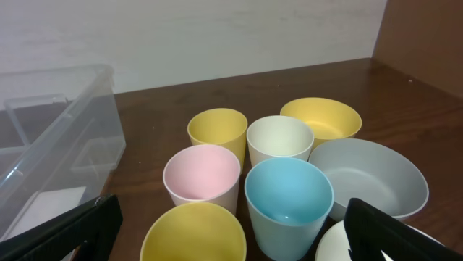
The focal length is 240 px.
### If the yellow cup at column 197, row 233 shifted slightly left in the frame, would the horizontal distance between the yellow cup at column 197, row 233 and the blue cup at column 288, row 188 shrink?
no

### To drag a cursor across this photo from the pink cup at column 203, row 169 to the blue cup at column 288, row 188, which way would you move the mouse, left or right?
right

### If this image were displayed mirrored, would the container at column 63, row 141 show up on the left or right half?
right

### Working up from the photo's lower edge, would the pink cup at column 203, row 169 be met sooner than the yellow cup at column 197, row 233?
no

